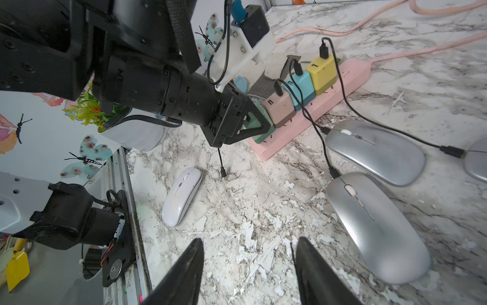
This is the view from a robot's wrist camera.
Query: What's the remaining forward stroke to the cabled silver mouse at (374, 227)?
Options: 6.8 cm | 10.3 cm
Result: 6.8 cm
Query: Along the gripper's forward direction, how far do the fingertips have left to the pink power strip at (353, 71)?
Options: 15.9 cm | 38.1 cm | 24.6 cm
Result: 24.6 cm
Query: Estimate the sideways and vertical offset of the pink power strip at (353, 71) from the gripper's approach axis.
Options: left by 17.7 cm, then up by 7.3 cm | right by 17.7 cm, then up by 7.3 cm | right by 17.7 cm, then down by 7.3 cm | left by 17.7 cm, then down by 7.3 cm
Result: right by 17.7 cm, then up by 7.3 cm
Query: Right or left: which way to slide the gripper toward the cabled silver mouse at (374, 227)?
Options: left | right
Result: right
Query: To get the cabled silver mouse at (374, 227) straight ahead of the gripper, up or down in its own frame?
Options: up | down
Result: down
